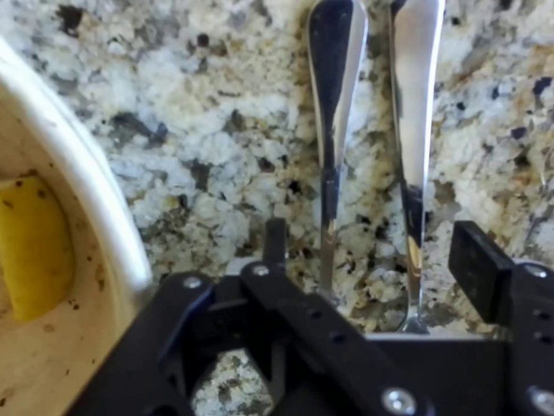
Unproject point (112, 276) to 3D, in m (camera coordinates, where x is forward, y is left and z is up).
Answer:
(0.118, 0.045, -0.019)

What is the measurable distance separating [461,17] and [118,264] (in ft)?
0.485

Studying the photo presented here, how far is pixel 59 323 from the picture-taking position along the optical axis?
7.31 inches

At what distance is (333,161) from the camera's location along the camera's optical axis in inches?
6.79

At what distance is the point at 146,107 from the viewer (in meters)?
0.165

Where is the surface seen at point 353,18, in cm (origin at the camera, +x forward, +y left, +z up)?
(15.4, -2.8, 6.9)

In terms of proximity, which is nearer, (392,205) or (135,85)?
(135,85)

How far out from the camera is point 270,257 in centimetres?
13.2

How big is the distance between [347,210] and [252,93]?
0.207ft

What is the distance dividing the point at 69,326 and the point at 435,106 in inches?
7.02

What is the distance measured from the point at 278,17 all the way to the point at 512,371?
0.134 meters

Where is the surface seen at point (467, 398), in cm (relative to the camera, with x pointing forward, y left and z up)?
(7.7, -3.5, -3.5)

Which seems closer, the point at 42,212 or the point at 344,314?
the point at 42,212

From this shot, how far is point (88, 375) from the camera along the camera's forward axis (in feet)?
0.577

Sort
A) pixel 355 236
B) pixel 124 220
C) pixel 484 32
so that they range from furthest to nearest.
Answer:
pixel 355 236, pixel 484 32, pixel 124 220

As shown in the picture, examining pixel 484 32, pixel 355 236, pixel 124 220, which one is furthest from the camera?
pixel 355 236

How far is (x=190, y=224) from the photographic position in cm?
18.2

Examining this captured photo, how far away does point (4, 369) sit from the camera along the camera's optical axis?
0.639 ft

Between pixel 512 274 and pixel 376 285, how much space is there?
7.5 cm

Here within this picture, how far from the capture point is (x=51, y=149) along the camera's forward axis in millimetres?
105

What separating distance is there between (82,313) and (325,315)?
0.128m

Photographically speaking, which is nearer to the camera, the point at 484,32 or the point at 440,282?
the point at 484,32

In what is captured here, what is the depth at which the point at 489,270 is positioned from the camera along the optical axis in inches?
5.57
